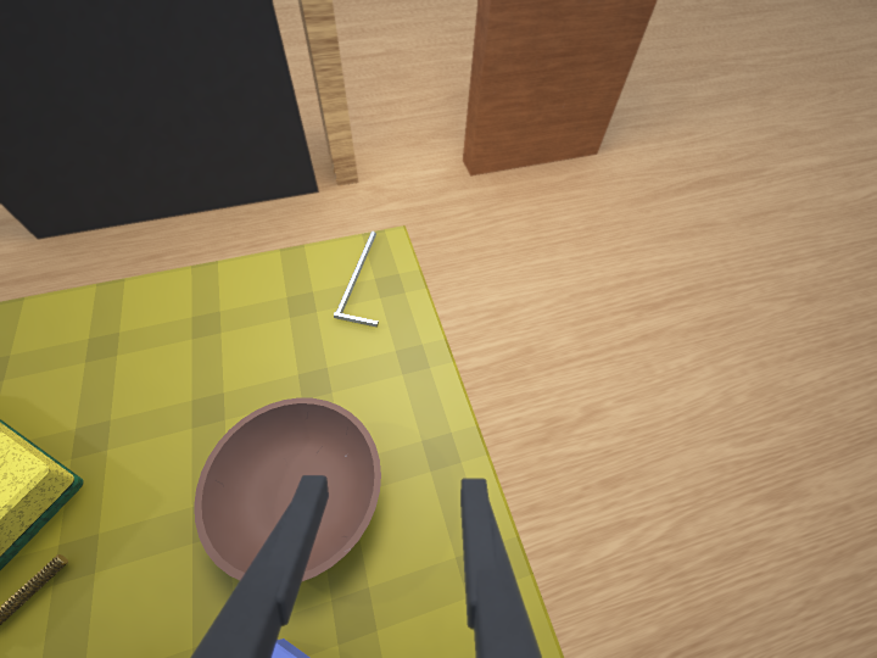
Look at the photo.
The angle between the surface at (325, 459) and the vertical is 88 degrees.
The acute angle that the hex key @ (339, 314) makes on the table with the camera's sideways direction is 77 degrees.
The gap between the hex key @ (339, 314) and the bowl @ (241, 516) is 2.4 inches.
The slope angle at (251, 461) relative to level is 40 degrees.
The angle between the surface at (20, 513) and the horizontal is 90 degrees.
